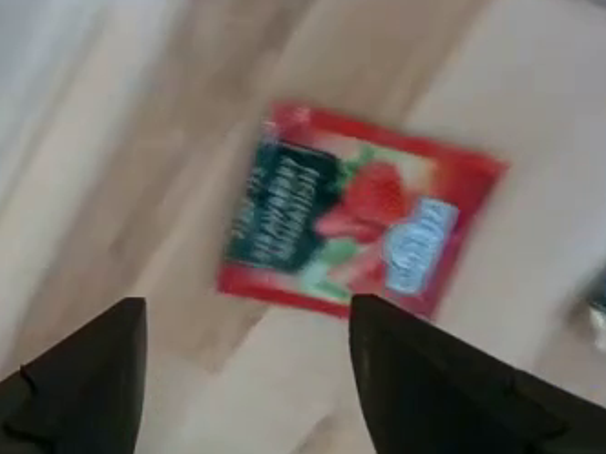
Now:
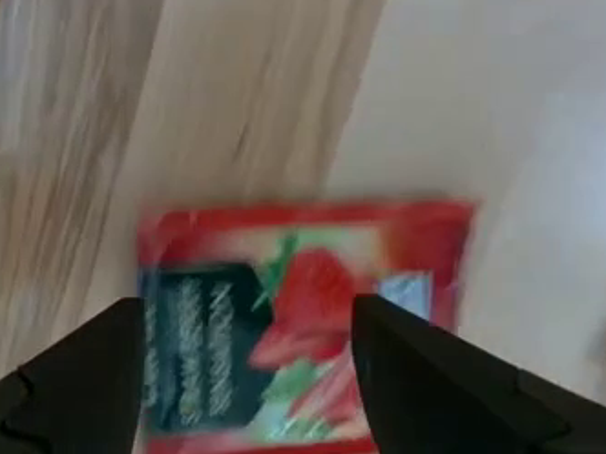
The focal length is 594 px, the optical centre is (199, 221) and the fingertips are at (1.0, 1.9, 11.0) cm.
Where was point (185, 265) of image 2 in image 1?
[294, 144]
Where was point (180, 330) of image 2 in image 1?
[275, 187]
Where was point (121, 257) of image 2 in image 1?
[251, 128]
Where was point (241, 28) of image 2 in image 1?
out of view
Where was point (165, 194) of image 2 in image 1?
[295, 92]
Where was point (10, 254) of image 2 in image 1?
[179, 104]
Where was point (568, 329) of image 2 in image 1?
[547, 282]
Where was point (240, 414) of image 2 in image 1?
[293, 262]
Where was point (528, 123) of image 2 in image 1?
[566, 120]
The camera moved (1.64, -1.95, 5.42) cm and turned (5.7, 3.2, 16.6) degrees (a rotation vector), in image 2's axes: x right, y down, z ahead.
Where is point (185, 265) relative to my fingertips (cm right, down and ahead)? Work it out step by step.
Match in image 1: (294, 144)
Lens distortion: small
Corrected for the turn = (294, 144) rotated by (-5.7, -3.2, -16.6) degrees = (243, 184)
Parallax in y = 184 − 265 = -81 px
Pixels from centre = 184 − 221 = -37 px
Depth = (focal length × move down − pixels from centre × move ahead) / parallax = (594 × (-1.95) − (-37) × 5.42) / (-81) = (-1158.3 − (-200.54)) / (-81) = -957.76 / (-81) = 11.8 cm
Right of the camera = (x − centre x) × depth / focal length = (185 − 199) × 11.8 / 594 = -0.3 cm
Down from the camera = (y − centre y) × depth / focal length = (265 − 221) × 11.8 / 594 = 0.9 cm
From the fingertips = (right, down, depth) − fingertips = (-0.3, 0.9, 11.8) − (1.0, 1.9, 11.0) = (-1.3, -1.0, 0.8) cm
Between the fingers? maybe
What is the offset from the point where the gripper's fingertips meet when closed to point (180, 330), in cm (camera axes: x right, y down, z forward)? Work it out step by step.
Match in image 1: (275, 187)
Lens distortion: small
Corrected for the turn = (275, 187) rotated by (-5.7, -3.2, -16.6) degrees = (237, 230)
Parallax in y = 230 − 330 = -100 px
Pixels from centre = 230 − 221 = 9 px
Depth = (focal length × move down − pixels from centre × move ahead) / parallax = (594 × (-1.95) − 9 × 5.42) / (-100) = (-1158.3 − 48.78) / (-100) = -1207.08 / (-100) = 12.1 cm
Right of the camera = (x − centre x) × depth / focal length = (180 − 199) × 12.1 / 594 = -0.4 cm
Down from the camera = (y − centre y) × depth / focal length = (330 − 221) × 12.1 / 594 = 2.2 cm
From the fingertips = (right, down, depth) − fingertips = (-0.4, 2.2, 12.1) − (1.0, 1.9, 11.0) = (-1.4, 0.3, 1.1) cm
Between the fingers? maybe
